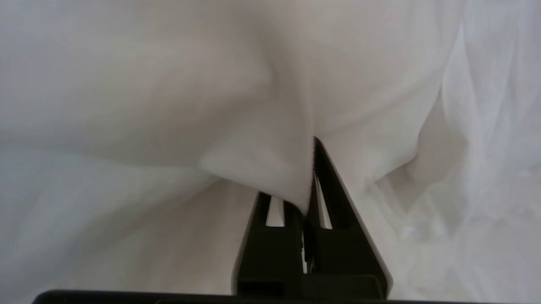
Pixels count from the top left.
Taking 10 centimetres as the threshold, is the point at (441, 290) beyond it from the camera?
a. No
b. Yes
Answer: b.
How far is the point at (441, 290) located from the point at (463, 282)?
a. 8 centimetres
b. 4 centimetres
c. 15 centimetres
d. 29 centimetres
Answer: b.
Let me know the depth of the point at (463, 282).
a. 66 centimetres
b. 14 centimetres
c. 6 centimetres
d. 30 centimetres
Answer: d.
